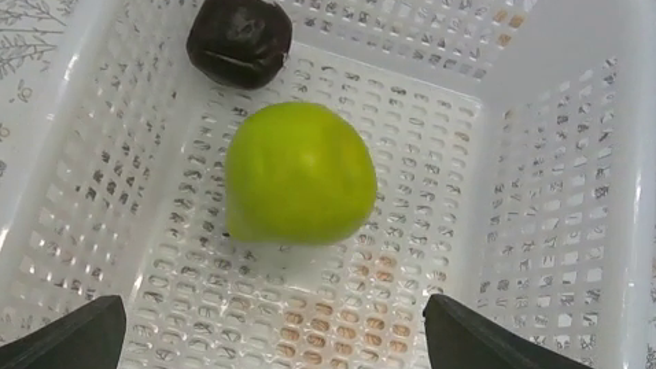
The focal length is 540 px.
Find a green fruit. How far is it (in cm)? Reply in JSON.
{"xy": [299, 173], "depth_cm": 24.0}
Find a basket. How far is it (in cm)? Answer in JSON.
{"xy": [552, 84], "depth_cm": 30.7}
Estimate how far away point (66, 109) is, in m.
0.218
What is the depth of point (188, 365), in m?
0.295
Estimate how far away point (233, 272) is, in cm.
31.0
